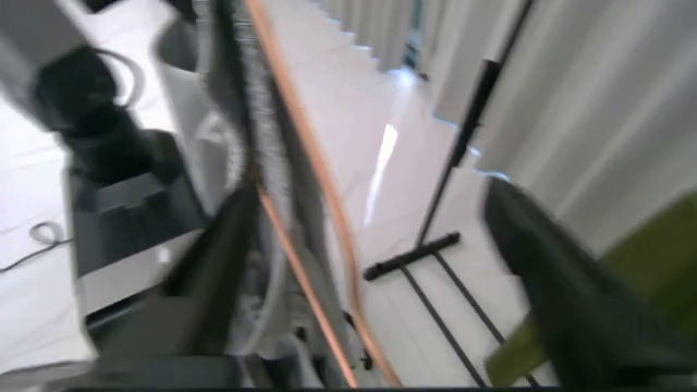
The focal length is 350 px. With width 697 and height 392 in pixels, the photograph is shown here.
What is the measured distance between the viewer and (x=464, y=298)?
1.205 metres

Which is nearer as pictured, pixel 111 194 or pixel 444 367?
pixel 111 194

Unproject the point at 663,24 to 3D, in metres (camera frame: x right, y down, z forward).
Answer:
(0.856, -0.464, 0.939)

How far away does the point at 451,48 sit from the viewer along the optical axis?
161.4cm

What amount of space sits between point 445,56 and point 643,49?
81.5cm

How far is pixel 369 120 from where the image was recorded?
5.959ft

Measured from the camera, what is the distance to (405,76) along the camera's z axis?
2101mm

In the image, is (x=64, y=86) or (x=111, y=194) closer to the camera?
(x=64, y=86)

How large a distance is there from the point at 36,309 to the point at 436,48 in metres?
1.931

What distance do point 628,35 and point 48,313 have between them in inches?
73.69

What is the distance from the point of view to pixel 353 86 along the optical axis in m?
2.007

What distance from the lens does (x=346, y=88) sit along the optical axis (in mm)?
1988

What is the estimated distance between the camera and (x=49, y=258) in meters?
1.120

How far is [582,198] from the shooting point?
4.123 feet

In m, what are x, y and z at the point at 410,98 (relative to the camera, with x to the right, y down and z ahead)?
(0.357, -0.546, 1.965)

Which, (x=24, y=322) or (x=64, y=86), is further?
(x=24, y=322)

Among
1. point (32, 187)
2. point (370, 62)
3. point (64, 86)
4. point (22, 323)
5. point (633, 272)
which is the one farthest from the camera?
point (370, 62)

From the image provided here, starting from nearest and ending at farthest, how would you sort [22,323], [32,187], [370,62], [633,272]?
1. [633,272]
2. [22,323]
3. [32,187]
4. [370,62]

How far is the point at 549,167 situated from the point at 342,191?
0.819 m

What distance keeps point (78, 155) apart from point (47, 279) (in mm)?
936

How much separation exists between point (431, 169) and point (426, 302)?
0.661 metres

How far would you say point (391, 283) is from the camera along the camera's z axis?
1.225 metres

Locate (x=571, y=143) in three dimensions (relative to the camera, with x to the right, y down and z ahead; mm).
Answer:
(813, -193, 1263)
